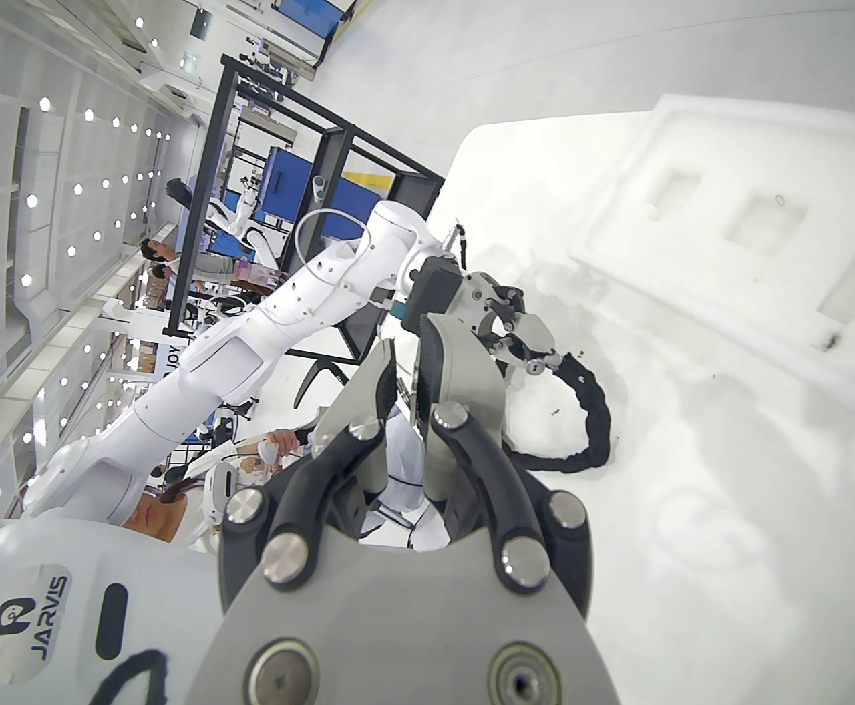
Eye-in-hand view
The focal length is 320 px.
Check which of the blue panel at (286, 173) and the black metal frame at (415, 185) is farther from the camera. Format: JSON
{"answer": "blue panel"}
